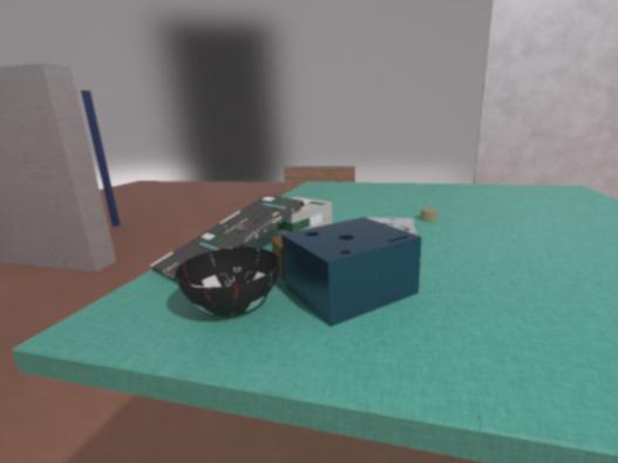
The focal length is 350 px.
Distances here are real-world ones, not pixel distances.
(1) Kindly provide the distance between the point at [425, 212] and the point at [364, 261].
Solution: 14.9 inches
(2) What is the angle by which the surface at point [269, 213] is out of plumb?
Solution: 74°
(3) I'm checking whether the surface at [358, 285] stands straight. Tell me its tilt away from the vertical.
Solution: 0°
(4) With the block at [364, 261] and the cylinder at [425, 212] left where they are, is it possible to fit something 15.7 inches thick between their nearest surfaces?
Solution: nope
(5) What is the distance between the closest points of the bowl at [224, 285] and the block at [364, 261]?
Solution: 0.5 inches
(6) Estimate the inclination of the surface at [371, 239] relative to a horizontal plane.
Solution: 0°
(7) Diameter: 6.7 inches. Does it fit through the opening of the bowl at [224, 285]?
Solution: nope
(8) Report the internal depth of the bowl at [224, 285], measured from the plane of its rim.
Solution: 1.7 inches
